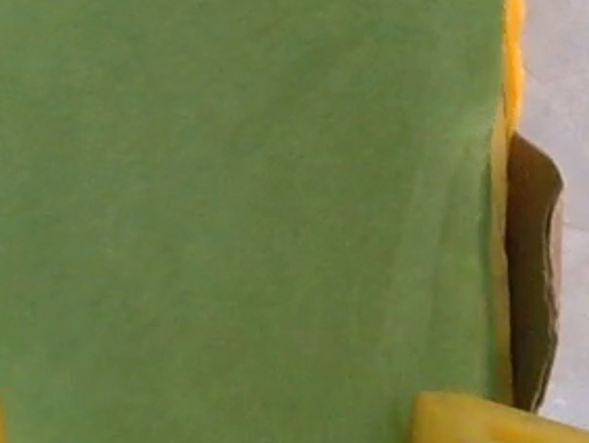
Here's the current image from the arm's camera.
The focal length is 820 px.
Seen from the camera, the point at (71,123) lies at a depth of 11.9 cm.
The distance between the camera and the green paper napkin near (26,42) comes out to 11.7 cm.
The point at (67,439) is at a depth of 12.4 cm.
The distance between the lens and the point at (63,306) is 12.2 cm.
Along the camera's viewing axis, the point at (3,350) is 12.4 cm out.
